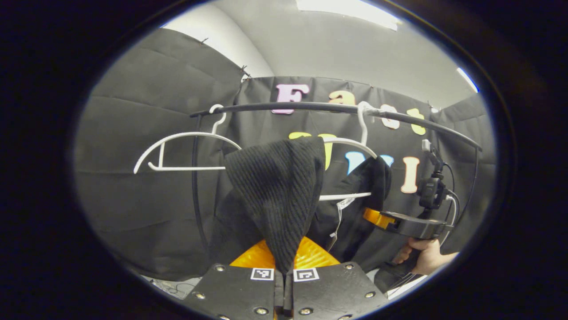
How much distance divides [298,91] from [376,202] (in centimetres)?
121.4

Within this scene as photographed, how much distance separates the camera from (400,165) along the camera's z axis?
0.775m

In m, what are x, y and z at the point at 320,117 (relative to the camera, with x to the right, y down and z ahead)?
(0.285, -0.406, 1.039)

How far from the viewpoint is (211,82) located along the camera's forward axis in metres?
0.883

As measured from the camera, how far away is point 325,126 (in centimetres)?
101.5

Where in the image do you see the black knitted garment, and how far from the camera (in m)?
(277, 195), 0.107 m

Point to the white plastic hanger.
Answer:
(348,142)

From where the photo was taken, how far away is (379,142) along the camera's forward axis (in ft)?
2.818

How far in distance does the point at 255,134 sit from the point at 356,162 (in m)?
0.807

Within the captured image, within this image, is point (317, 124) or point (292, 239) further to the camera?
point (317, 124)

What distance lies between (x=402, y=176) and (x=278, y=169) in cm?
108.6

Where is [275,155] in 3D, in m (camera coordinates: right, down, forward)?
(-0.007, -0.007, 0.115)

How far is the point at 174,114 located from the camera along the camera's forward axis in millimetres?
622

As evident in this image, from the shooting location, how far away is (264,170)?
0.361 ft

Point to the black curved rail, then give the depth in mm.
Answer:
(310, 106), 274 mm

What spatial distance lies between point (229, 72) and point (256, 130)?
0.787 m

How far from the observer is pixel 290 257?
0.078m

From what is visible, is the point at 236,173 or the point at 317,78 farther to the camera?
the point at 317,78

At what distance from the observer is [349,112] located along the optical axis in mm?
244

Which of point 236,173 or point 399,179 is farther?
point 399,179
